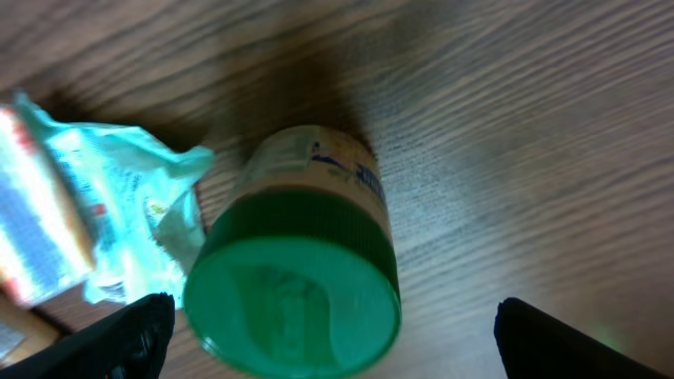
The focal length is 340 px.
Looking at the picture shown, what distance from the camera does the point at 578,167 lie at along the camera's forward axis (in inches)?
6.58

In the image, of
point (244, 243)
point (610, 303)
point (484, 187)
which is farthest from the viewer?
point (610, 303)

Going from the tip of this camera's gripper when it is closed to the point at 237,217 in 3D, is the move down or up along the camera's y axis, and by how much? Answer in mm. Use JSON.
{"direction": "up", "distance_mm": 26}

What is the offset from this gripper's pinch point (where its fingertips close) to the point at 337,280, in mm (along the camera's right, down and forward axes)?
(1, -9, 0)

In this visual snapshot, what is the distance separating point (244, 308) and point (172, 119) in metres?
0.10

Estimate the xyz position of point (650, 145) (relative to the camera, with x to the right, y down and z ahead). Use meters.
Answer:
(0.150, -0.020, 0.160)

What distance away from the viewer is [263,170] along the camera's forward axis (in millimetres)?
121

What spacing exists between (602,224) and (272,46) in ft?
0.64

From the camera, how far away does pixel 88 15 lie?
0.14 m

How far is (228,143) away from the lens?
166mm

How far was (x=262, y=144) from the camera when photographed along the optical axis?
0.16 m

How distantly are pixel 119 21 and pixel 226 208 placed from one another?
0.320ft

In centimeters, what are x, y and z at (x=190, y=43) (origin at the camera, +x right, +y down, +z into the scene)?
(-6.1, -6.1, 14.3)

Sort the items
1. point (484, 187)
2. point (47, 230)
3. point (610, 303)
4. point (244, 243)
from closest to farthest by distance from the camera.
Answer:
point (244, 243), point (47, 230), point (484, 187), point (610, 303)

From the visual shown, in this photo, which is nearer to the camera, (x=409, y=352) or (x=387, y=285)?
(x=387, y=285)

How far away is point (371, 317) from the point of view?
101 millimetres

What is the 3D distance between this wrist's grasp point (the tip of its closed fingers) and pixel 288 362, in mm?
32

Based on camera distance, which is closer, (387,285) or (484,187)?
(387,285)

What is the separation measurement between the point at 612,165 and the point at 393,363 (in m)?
0.19

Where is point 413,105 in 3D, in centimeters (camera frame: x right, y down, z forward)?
(3.6, -3.7, 15.4)

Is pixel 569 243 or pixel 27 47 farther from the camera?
pixel 569 243

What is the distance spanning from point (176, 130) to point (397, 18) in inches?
4.40

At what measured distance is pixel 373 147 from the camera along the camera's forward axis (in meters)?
0.17

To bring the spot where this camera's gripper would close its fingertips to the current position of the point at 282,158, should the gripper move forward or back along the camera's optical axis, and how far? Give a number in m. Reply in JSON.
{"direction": "forward", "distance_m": 0.030}

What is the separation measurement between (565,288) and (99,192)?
0.851ft

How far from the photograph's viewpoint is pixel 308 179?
0.11 meters

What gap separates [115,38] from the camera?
0.469 feet
